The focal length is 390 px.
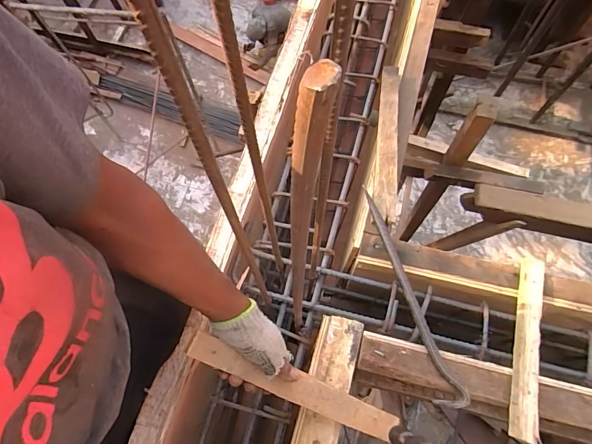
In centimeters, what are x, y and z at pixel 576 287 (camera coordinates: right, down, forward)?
(46.2, 10.8, 63.2)

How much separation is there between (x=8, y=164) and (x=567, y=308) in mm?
756

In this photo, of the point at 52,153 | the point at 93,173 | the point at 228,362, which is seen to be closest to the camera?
the point at 52,153

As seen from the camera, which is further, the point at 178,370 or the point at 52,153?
the point at 178,370

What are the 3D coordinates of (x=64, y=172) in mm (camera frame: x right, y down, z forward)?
(-166, -35, 277)

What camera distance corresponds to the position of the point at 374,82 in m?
0.835

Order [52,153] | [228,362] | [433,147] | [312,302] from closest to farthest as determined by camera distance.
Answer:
[52,153] < [228,362] < [312,302] < [433,147]

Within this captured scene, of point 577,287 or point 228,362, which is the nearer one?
point 228,362

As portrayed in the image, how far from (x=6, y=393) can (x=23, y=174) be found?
0.131 m

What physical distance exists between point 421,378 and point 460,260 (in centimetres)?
20.8

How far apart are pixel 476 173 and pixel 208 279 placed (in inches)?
37.08

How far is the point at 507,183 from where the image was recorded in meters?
1.116

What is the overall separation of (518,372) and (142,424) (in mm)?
570

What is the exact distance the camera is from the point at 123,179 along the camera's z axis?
368mm

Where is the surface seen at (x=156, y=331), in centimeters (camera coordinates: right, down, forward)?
(-19.2, 15.1, 52.9)

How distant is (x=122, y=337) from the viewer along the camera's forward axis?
1.335ft

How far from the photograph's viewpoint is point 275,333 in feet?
1.744

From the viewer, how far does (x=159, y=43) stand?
0.165m

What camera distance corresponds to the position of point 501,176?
1.128 metres

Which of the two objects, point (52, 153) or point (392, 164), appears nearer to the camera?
point (52, 153)

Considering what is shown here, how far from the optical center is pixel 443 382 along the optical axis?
0.582 meters

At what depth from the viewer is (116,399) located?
0.385 m

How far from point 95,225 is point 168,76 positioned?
0.774 ft
